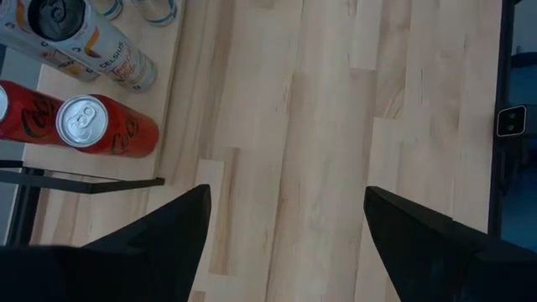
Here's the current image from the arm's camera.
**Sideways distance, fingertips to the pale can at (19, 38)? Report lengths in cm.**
Approximately 27.2 centimetres to the left.

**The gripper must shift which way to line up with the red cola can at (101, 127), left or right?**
That's left.

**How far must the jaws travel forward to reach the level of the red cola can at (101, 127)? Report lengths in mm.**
The red cola can at (101, 127): 168 millimetres.

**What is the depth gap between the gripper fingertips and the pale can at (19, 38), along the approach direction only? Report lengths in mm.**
Still 208 millimetres.

